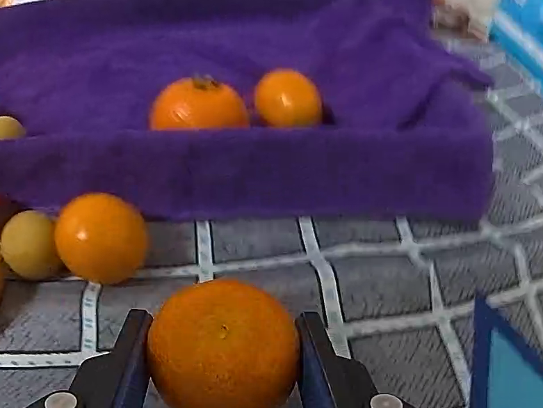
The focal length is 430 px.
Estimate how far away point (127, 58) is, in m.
0.275
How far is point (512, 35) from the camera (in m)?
0.266
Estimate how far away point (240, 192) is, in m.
0.168
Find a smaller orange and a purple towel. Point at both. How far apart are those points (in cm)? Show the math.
Smaller orange: at (286, 99), depth ≈ 19.1 cm
Purple towel: at (82, 67), depth ≈ 26.9 cm
Offset in the image plane ≈ 13.4 cm
Depth offset = 26.9 − 19.1 = 7.8 cm
Distance = √(offset in the image plane² + depth offset²) = √(13.4² + 7.8²) = 15.5 cm
